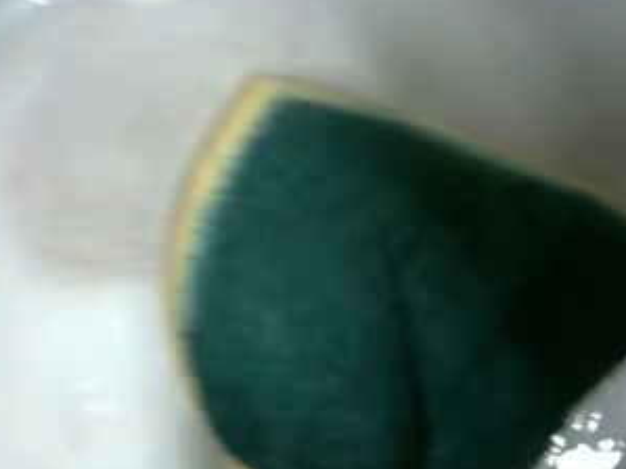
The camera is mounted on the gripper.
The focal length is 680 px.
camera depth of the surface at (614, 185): 12.7 cm.
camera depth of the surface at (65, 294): 11.2 cm.
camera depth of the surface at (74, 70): 10.5 cm.
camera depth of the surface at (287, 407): 12.0 cm.
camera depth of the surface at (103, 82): 10.6 cm.
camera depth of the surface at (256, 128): 11.3 cm.
